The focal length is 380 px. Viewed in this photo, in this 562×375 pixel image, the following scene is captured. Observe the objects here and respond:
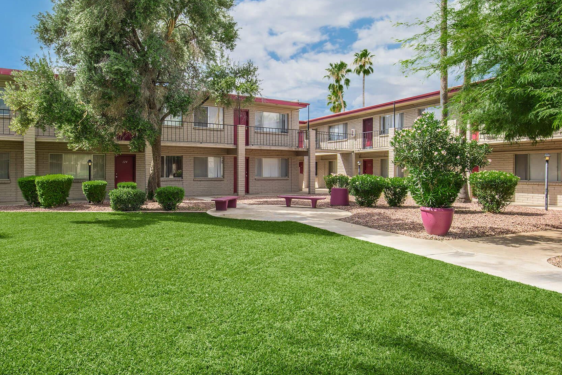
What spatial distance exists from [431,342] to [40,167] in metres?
19.7

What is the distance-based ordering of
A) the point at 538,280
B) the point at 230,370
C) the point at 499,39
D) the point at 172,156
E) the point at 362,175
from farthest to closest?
the point at 172,156
the point at 362,175
the point at 499,39
the point at 538,280
the point at 230,370

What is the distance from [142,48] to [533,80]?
12.9 m

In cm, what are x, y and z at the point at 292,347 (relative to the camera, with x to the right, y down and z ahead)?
(9, 140, 351)

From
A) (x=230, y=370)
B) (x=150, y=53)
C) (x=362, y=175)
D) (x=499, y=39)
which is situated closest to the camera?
(x=230, y=370)

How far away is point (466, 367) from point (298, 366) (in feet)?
4.46

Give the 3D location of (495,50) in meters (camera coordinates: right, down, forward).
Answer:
(4.28, -2.77, 7.89)

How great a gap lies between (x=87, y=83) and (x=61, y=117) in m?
1.51

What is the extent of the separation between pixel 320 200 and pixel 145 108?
9355mm

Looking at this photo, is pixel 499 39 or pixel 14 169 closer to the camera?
pixel 499 39

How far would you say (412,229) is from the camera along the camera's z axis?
10747mm

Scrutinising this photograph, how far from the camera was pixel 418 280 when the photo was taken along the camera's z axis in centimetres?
567

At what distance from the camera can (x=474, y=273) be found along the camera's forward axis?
626 centimetres

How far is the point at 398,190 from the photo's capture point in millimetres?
16065

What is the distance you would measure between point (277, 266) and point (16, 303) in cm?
354

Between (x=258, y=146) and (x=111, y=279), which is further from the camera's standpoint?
(x=258, y=146)

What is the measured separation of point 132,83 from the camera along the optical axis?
13.1m

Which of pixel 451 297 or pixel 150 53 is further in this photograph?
pixel 150 53

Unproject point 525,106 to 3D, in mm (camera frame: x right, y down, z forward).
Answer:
(4918, -1656, 8062)

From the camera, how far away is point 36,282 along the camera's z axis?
503 cm

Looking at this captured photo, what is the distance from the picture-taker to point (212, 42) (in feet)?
53.7

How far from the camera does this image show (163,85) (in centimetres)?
1485

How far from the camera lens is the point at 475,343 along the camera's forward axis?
3753mm
